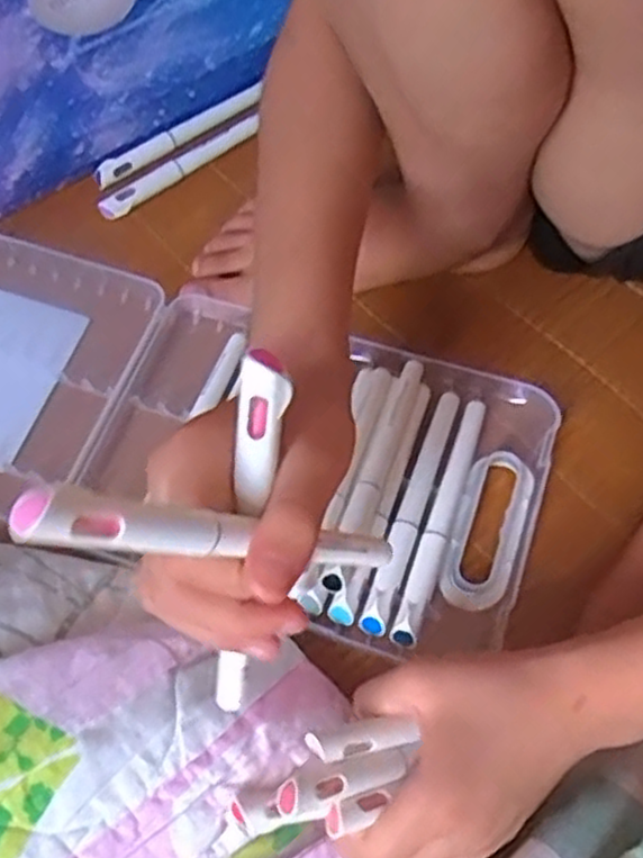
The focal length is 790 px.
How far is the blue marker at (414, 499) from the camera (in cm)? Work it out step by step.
Opposite edges: (452, 393), (370, 634)
True size across the line of sight ≈ 12.2 cm
Apparent size = √((452 - 370)² + (634 - 393)²) = 255 px
Distance = focal length × true size / apparent size = 790 × 12.2 / 255 = 37.8 cm
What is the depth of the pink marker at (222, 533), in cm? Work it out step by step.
Opposite edges: (8, 514), (391, 549)
True size across the line of sight ≈ 10.3 cm
Apparent size = √((391 - 8)² + (549 - 514)²) = 385 px
Distance = focal length × true size / apparent size = 790 × 10.3 / 385 = 21.1 cm
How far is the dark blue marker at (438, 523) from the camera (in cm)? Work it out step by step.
Opposite edges: (479, 401), (402, 646)
True size across the line of sight ≈ 12.2 cm
Apparent size = √((479 - 402)² + (646 - 401)²) = 257 px
Distance = focal length × true size / apparent size = 790 × 12.2 / 257 = 37.5 cm
